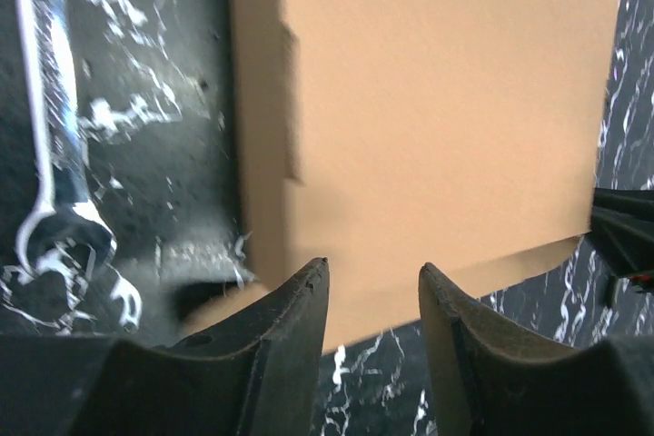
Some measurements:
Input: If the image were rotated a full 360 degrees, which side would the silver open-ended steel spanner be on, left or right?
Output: left
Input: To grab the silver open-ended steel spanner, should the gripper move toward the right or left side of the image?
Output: left
